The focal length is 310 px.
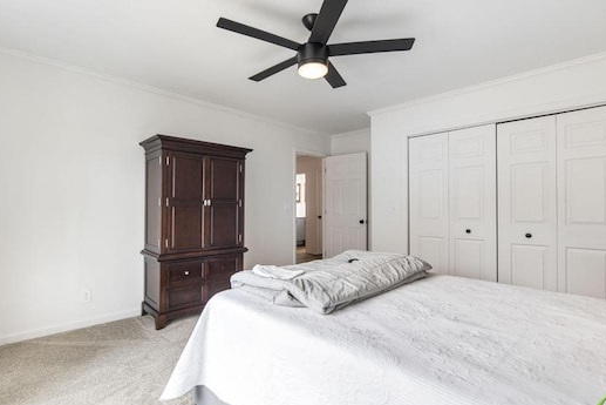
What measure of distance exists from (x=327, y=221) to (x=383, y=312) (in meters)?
3.83

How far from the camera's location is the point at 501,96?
128 inches

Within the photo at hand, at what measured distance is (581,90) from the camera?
2849 millimetres

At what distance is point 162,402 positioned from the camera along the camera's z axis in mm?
1820

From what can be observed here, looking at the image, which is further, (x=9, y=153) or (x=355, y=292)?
(x=9, y=153)

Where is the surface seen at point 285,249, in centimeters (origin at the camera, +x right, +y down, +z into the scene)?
(-27, 70, 468)

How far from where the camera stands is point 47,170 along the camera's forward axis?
2.69 m

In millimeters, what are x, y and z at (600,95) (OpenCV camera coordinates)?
(2525, -906, 2764)

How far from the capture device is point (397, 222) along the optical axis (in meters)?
3.98

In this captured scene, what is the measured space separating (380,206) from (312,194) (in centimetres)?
300

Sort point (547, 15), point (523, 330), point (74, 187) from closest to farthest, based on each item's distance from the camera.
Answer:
point (523, 330) → point (547, 15) → point (74, 187)

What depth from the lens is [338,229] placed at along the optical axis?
5.15 metres

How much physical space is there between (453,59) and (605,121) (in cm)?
140

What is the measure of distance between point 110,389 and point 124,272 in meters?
1.43

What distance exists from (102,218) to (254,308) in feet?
7.68

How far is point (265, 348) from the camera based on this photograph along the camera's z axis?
1.28 m

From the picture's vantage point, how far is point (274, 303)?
1.49 metres

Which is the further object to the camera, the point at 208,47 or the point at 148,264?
the point at 148,264

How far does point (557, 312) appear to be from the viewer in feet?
4.82

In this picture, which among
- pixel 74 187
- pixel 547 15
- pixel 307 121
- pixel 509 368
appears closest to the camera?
pixel 509 368

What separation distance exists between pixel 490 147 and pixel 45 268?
4426 mm

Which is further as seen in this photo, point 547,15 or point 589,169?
point 589,169

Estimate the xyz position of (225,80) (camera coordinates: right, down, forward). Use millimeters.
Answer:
(-784, -1226, 3132)
